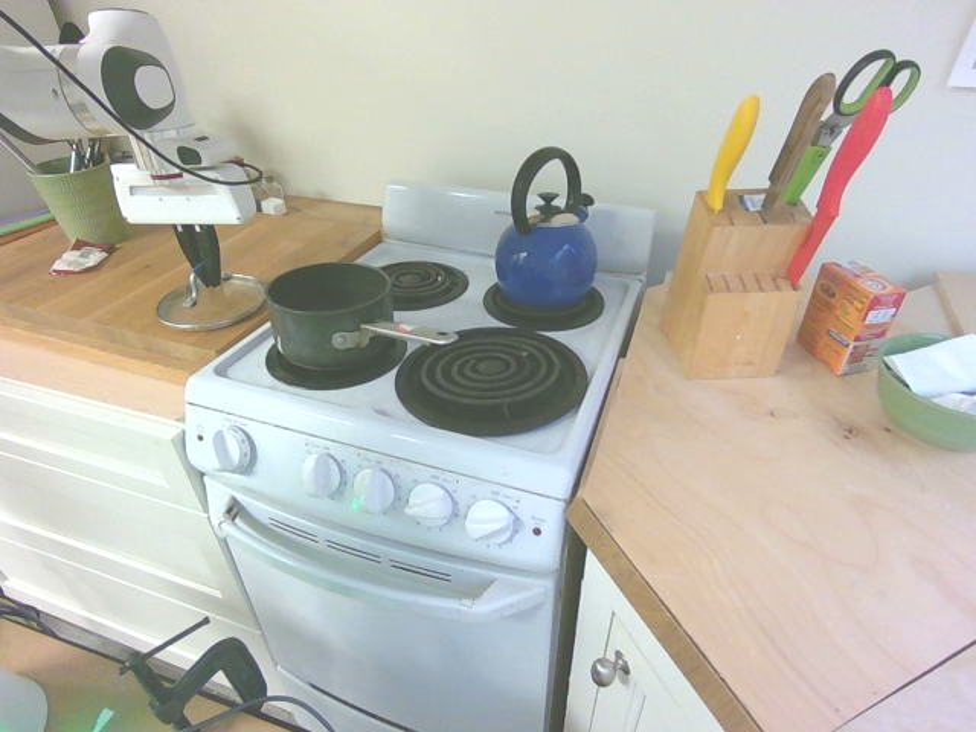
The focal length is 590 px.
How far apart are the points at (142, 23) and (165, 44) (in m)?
0.03
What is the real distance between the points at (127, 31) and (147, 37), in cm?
2.5
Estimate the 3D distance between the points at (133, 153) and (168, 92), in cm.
10.8
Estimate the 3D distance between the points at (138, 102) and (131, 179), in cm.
18.3
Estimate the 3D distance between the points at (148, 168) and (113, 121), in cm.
10.8
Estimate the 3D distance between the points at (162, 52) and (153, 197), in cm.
18.6
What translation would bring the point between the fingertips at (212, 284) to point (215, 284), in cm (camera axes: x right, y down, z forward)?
0.9, 0.1, -1.0
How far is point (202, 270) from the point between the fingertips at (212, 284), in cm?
2.5
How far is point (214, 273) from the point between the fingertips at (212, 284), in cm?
2.5
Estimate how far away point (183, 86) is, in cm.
74.7
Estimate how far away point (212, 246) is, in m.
0.84
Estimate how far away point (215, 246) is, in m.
0.85
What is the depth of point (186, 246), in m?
0.84
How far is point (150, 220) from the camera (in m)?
0.82
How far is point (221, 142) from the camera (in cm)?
77.0
